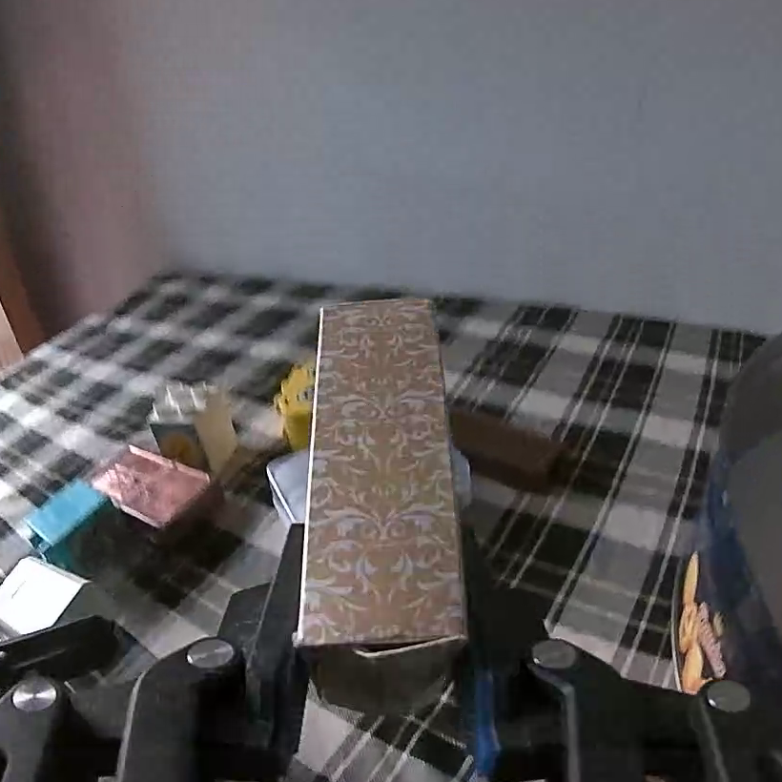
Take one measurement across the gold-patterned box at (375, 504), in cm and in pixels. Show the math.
Real size ≈ 2.4 cm
Opposite edges: (308, 504), (456, 504)
Size in the image = 456 - 308 = 148 px
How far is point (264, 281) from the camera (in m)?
0.549
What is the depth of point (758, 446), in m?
0.230
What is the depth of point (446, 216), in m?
0.421
